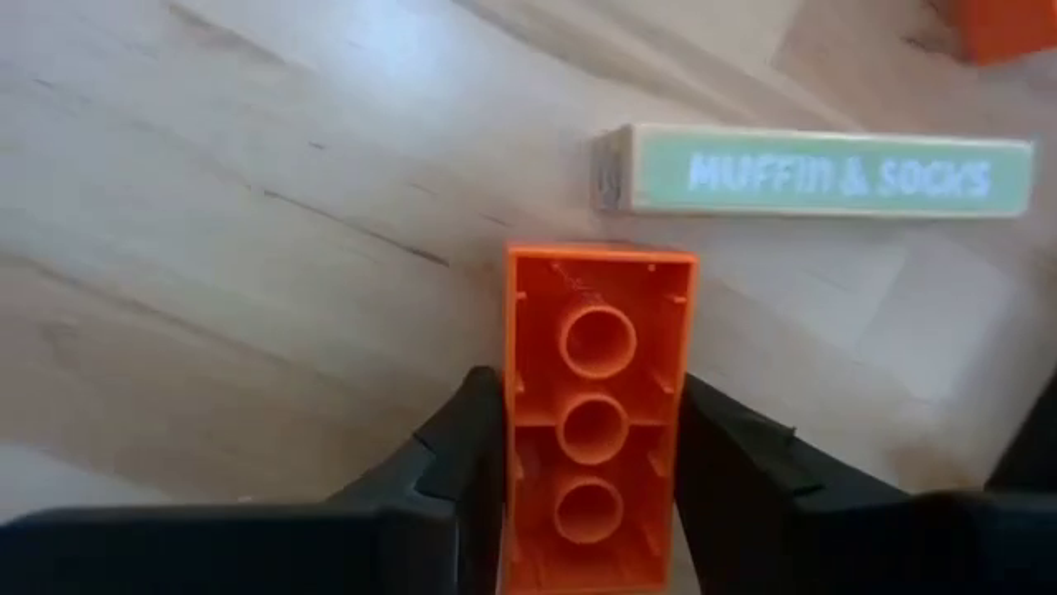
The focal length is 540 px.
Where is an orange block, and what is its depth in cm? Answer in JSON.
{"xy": [600, 298], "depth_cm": 9.4}
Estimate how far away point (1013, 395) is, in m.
0.131
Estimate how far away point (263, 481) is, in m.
0.113
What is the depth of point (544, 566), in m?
0.095
